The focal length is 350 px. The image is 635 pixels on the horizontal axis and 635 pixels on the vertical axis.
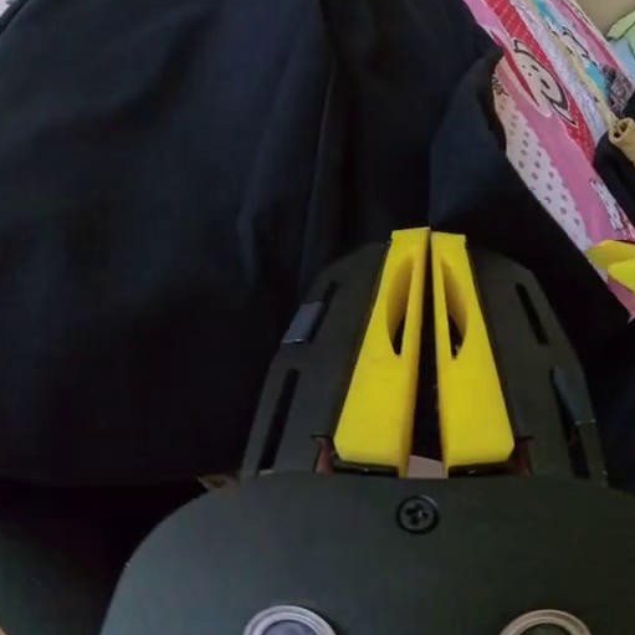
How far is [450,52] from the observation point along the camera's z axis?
0.354 m

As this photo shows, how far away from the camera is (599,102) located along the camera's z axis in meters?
0.559

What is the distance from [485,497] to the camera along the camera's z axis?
0.051m

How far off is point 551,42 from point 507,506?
104.4cm

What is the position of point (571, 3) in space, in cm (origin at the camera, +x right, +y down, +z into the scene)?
(109.3, -147.9, 88.4)

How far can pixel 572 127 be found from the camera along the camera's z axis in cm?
44.9

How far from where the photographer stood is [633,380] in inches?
14.79

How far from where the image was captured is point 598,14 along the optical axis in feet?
4.036

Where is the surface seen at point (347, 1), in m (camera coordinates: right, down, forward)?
(0.005, -0.310, 0.262)

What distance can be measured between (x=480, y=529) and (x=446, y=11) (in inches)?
25.82

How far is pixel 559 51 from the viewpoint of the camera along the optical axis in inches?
22.50

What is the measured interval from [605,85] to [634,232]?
0.681 metres

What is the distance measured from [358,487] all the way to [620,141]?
2.097 ft

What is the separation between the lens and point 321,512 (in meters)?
0.057

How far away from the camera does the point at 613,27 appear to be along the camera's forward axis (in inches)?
50.37

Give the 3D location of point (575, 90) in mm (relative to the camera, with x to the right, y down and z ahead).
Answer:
(555, -505, 518)
